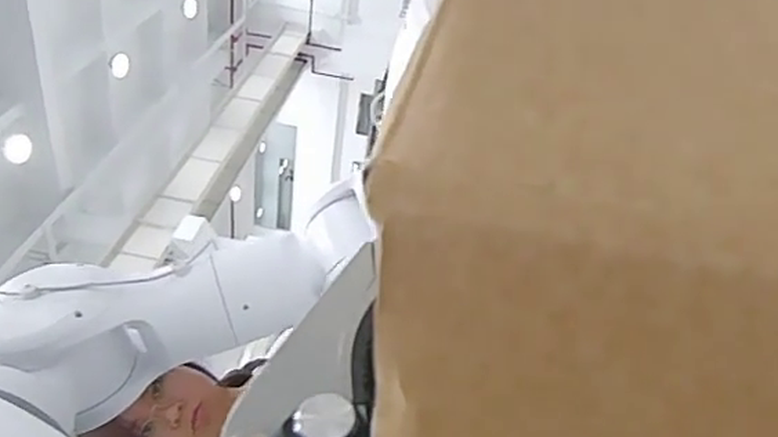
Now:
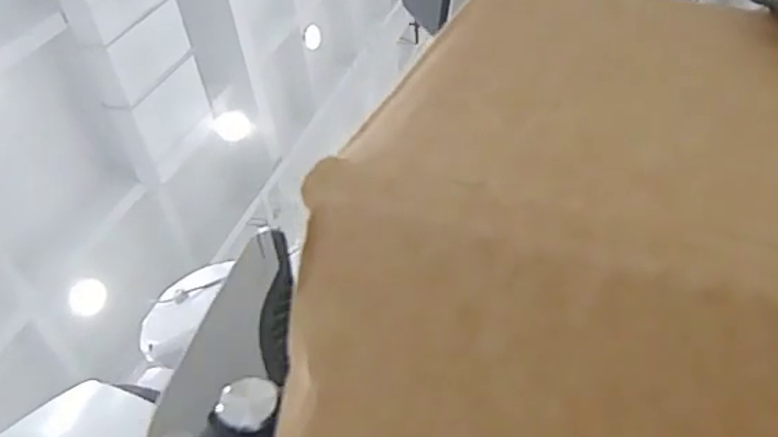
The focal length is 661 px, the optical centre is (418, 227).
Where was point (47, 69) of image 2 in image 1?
out of view
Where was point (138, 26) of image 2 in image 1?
out of view
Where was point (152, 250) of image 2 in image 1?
out of view
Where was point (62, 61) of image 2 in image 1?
out of view
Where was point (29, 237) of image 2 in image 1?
out of view
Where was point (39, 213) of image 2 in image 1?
out of view
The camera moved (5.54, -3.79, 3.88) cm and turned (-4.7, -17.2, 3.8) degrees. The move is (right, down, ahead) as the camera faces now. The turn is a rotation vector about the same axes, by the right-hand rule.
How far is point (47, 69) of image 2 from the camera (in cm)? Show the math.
Match in image 1: out of view, so can't triangulate
Depth ≈ 396.6 cm
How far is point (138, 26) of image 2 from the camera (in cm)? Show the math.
Match in image 1: out of view, so can't triangulate
Depth ≈ 440.2 cm
